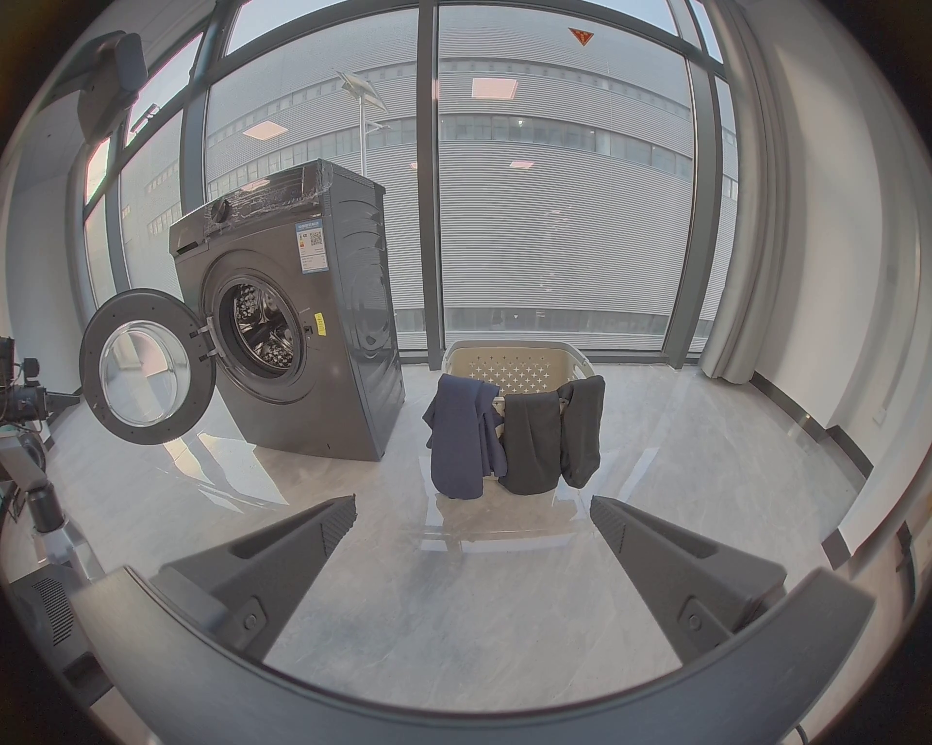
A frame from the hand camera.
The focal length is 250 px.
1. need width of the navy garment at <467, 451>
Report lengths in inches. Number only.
6.4
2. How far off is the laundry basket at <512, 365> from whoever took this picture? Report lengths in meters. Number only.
0.793
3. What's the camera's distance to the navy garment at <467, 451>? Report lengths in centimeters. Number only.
56.6
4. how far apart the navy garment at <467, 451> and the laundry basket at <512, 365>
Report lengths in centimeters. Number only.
33.7
